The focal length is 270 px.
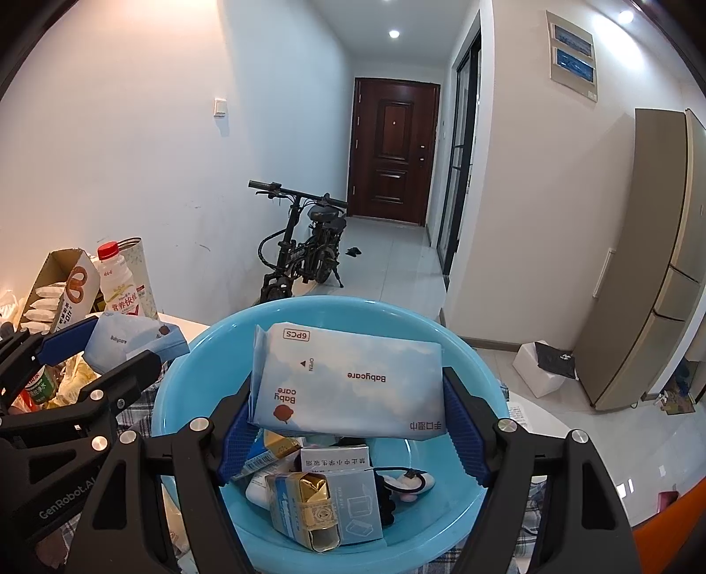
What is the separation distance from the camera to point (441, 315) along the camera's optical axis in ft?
5.91

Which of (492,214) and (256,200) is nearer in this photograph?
(492,214)

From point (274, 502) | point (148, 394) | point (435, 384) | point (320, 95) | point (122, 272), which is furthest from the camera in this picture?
point (320, 95)

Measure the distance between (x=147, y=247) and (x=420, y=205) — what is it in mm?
3535

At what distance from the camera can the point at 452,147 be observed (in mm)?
2383

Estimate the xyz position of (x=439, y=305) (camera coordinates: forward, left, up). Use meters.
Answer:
(1.985, -0.656, -0.061)

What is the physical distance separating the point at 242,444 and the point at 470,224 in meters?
1.48

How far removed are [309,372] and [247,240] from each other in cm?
158.9

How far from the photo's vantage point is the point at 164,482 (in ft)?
0.37

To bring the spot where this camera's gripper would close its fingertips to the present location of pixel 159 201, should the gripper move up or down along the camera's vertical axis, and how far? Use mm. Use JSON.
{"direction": "up", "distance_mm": 401}

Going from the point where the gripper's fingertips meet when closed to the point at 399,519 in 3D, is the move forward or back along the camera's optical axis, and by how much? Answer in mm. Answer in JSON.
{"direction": "forward", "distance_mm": 54}

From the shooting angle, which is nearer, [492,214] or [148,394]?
[148,394]

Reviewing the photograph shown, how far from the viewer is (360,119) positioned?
125.60 inches

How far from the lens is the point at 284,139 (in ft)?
5.36

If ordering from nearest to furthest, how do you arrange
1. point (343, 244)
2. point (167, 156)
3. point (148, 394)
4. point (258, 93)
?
point (148, 394), point (167, 156), point (258, 93), point (343, 244)

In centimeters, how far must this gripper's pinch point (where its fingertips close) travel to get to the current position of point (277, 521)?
15.3

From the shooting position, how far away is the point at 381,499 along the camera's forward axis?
0.648 ft

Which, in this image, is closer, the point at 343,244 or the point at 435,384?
the point at 435,384

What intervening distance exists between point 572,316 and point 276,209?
211.6 cm

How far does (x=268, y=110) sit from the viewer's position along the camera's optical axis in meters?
1.31

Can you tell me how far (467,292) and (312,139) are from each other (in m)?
1.84

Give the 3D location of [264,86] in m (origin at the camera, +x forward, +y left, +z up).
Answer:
(1.174, 0.525, 1.246)

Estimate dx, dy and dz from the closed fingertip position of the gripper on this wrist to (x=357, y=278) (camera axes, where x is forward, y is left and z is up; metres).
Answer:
(2.137, -0.033, 0.198)

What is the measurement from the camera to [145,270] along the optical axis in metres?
0.40

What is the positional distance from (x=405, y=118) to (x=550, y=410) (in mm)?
3655

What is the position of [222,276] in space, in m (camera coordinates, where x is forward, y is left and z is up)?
(1.320, 0.695, 0.114)

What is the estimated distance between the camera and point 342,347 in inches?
3.96
